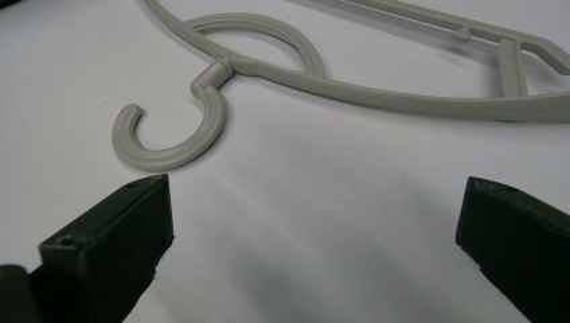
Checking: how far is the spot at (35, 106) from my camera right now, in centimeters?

approximately 18.5 centimeters

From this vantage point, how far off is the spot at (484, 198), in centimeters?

approximately 7.8 centimeters

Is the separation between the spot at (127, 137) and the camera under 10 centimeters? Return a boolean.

false

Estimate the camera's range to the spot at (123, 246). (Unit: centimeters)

approximately 6.4 centimeters

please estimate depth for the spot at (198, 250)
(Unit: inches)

approximately 5.0 inches

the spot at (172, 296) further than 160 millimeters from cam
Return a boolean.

false

